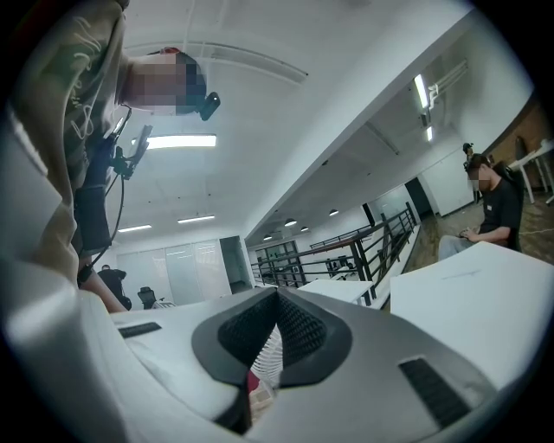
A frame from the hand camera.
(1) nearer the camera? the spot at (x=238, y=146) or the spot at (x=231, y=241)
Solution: the spot at (x=238, y=146)
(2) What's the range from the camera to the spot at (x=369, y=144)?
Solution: 3.33 m
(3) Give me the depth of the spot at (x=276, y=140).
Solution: 2.36 m
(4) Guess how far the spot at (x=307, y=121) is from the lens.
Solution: 1.63 m
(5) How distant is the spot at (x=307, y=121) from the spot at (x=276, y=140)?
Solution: 0.87 m
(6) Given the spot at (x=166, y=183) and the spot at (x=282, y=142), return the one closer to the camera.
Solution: the spot at (x=282, y=142)
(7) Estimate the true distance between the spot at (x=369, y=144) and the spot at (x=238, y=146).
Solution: 4.01 m
